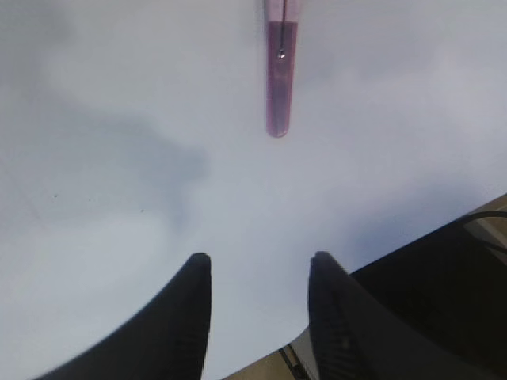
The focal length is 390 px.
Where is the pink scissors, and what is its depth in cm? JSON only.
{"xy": [282, 13], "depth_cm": 24.1}
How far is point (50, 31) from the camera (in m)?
0.231
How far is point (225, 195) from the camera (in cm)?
25.5
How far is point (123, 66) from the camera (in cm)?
23.8
